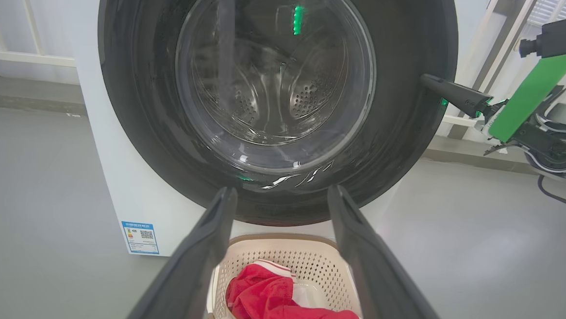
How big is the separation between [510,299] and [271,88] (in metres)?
0.866

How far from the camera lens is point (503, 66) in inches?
49.98

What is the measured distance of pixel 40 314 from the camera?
0.443 meters

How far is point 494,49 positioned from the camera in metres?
1.239

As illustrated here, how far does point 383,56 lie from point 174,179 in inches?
15.62

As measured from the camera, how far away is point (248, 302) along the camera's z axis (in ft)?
1.436

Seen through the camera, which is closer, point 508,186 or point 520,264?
point 520,264

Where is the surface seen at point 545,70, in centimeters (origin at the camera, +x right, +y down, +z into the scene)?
(22.1, -7.4, 18.4)

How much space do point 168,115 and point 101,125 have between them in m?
0.123

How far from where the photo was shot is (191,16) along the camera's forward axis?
12.67 inches

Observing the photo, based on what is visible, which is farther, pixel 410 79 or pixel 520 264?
pixel 520 264

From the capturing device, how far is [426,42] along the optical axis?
1.037ft

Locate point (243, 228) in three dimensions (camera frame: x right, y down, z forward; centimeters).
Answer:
(-8.5, 15.2, 52.6)

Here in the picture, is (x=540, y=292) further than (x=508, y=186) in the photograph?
No

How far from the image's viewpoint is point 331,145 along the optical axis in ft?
1.427

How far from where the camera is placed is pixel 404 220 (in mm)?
877

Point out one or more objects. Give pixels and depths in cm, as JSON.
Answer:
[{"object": "basket", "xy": [282, 256], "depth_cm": 55.7}]

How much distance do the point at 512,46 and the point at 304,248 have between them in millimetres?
1582
